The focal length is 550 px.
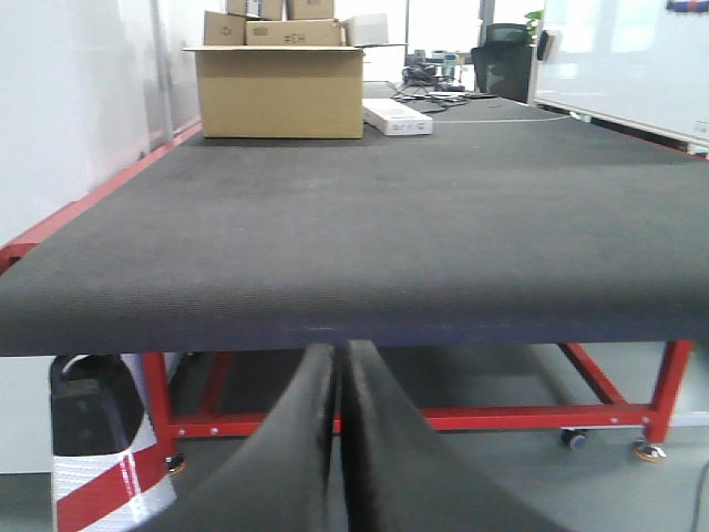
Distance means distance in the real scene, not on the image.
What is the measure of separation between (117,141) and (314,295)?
0.810 metres

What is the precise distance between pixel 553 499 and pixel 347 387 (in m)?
1.407

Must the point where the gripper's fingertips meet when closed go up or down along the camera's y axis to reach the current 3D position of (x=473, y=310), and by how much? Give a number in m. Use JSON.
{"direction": "down", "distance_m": 0.050}

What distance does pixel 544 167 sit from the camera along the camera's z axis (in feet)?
3.935

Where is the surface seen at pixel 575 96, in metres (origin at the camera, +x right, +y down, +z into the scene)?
(0.827, -0.520, 1.988)

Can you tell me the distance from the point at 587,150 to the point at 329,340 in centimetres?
103.5

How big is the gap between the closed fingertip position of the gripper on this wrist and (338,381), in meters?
0.020

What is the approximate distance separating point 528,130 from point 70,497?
1513 millimetres

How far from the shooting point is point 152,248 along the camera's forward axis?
747 millimetres

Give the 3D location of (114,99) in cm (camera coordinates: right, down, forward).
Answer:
(-51.4, -31.7, 122.4)

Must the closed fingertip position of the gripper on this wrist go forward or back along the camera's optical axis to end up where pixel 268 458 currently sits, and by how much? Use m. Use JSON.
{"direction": "back", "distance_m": 0.047}

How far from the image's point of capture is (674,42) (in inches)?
56.36

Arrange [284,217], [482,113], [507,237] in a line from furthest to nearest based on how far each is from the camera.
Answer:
[482,113] > [284,217] > [507,237]

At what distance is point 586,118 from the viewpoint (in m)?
1.920

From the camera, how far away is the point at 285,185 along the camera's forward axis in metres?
1.056

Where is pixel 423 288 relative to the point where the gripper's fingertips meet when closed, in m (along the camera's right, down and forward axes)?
(0.092, 0.026, 0.524)

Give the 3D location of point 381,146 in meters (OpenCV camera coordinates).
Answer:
(0.096, -0.249, 1.442)

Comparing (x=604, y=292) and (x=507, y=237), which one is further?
(x=507, y=237)

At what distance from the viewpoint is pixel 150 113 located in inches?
57.99

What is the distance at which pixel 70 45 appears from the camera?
1.016m

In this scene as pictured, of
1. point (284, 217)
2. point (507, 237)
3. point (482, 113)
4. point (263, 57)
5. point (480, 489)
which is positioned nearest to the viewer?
point (480, 489)

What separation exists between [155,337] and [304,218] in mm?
320

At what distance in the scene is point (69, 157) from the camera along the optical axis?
101.1cm

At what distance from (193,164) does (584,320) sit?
0.911 m

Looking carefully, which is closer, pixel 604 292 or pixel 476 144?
pixel 604 292

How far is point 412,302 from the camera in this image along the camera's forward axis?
633 millimetres

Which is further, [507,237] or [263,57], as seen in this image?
[263,57]
